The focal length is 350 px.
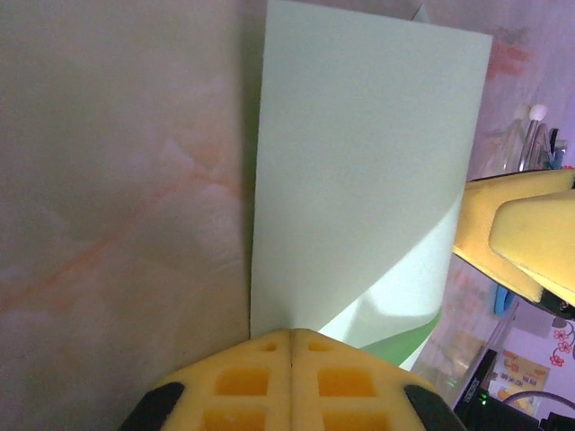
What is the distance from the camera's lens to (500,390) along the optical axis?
0.522m

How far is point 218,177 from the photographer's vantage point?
0.218 ft

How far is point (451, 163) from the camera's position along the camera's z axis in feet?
0.347

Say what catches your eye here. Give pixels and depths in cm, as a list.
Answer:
- paper [359, 162]: 8.6 cm

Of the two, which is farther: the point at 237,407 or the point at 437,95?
the point at 437,95

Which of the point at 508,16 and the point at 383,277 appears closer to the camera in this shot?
the point at 383,277

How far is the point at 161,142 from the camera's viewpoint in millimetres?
56

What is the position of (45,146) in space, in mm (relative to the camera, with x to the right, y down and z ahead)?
(-31, -9, 45)

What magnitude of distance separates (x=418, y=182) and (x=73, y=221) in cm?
8.5

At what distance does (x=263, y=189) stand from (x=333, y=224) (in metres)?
0.023

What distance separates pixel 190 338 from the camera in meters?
0.071

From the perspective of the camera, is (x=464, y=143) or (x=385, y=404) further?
(x=464, y=143)

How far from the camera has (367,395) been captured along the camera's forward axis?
68mm

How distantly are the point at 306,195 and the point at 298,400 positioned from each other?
0.136ft

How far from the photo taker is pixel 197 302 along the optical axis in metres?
0.070

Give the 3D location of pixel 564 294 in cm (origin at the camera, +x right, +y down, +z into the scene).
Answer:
(7.7, 2.2, 9.7)

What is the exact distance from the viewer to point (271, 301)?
0.084 metres
